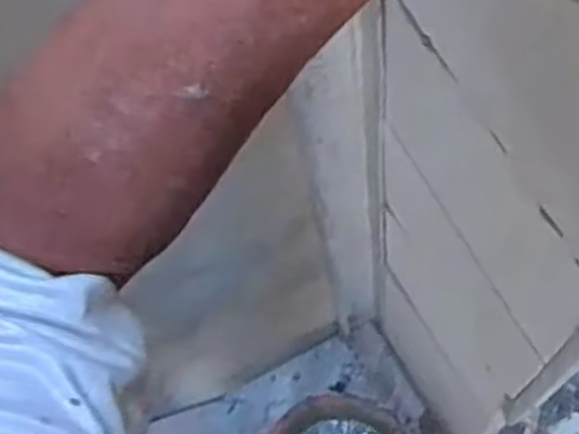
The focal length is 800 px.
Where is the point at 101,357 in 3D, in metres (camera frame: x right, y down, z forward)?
(-0.061, 0.047, 0.280)

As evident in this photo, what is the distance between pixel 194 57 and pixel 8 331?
0.350 feet

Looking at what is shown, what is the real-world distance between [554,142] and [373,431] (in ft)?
3.192

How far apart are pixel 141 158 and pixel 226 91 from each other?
3.5 cm

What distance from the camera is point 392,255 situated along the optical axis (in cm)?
108.8

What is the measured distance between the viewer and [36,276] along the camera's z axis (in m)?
0.282

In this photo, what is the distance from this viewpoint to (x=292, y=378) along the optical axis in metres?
1.492

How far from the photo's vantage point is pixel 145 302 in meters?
1.009

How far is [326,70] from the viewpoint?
0.718 m

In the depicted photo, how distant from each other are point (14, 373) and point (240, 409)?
1.235 metres

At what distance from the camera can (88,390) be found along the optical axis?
26.9 cm

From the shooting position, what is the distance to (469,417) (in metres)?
1.177

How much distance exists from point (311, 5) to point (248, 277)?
860 millimetres

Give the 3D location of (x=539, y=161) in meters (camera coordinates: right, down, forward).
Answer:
(0.156, -0.035, 0.483)

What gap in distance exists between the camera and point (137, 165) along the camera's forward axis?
0.260 m

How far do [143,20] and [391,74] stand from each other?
0.480 meters

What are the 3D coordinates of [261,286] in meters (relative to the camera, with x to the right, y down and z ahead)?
(-0.034, 0.093, 1.098)

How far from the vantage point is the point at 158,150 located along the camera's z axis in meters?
0.258
